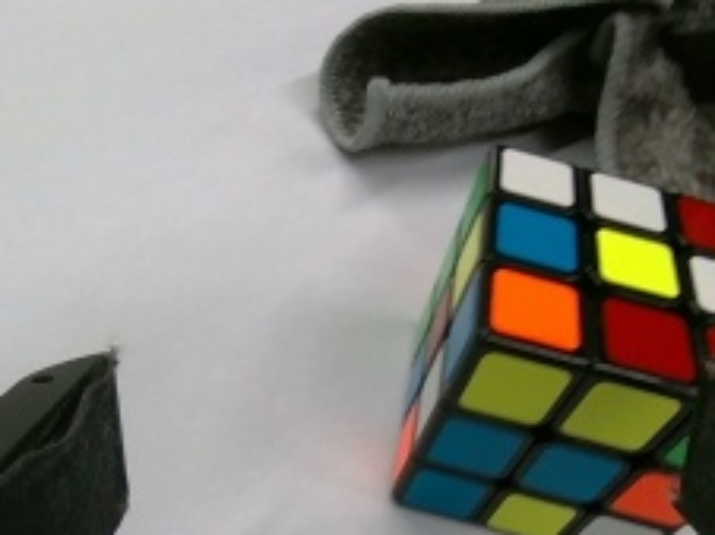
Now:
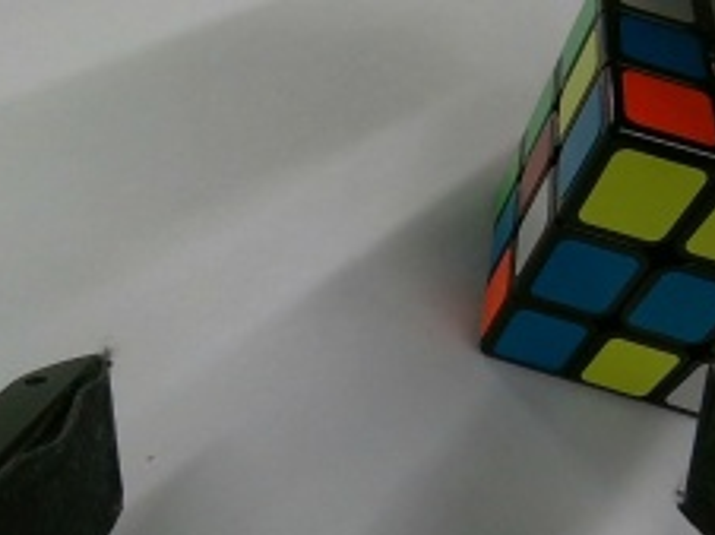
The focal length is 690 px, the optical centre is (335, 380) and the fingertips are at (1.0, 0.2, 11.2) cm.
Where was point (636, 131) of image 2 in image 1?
[502, 338]
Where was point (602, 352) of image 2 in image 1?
[504, 505]
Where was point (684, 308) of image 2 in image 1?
[571, 475]
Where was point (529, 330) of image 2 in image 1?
[434, 486]
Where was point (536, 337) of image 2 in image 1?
[441, 491]
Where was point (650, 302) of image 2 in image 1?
[538, 469]
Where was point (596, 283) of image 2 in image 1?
[487, 453]
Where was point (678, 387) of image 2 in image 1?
[581, 533]
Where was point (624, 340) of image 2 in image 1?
[522, 496]
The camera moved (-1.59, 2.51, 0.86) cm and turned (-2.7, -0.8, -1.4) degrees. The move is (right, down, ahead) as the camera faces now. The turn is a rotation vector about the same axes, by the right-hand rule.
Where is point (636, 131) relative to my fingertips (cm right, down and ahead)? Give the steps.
Match in image 1: (502, 338)
Lens distortion: small
Without the rotation = (502, 338) rotated by (2.7, 0.8, 1.4) degrees = (514, 309)
Parallax in y = 309 - 131 = 178 px
Pixels from centre = 309 - 380 = -71 px
Depth = (focal length * move down - pixels from centre * move ahead) / parallax = (690 * 2.51 - (-71) * 0.86) / 178 = (1731.9 - (-61.06)) / 178 = 1792.96 / 178 = 10.1 cm
Right of the camera = (x - centre x) * depth / focal length = (636 - 335) * 10.1 / 690 = 4.4 cm
Down from the camera = (y - centre y) * depth / focal length = (131 - 380) * 10.1 / 690 = -3.6 cm
From the fingertips = (right, down, depth) - fingertips = (4.4, -3.6, 10.1) - (1.0, 0.2, 11.2) = (3.4, -3.8, -1.1) cm
Is that point where the fingertips would close? no
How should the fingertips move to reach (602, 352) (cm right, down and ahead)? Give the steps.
Match in image 1: (504, 505)
Lens distortion: small
Without the rotation = (504, 505) rotated by (2.7, 0.8, 1.4) degrees = (510, 476)
Parallax in y = 476 - 352 = 124 px
Pixels from centre = 476 - 380 = 96 px
Depth = (focal length * move down - pixels from centre * move ahead) / parallax = (690 * 2.51 - 96 * 0.86) / 124 = (1731.9 - 82.56) / 124 = 1649.34 / 124 = 13.3 cm
Right of the camera = (x - centre x) * depth / focal length = (602 - 335) * 13.3 / 690 = 5.1 cm
Down from the camera = (y - centre y) * depth / focal length = (352 - 380) * 13.3 / 690 = -0.5 cm
From the fingertips = (right, down, depth) - fingertips = (5.1, -0.5, 13.3) - (1.0, 0.2, 11.2) = (4.1, -0.7, 2.1) cm
Is that point where the fingertips would close? no
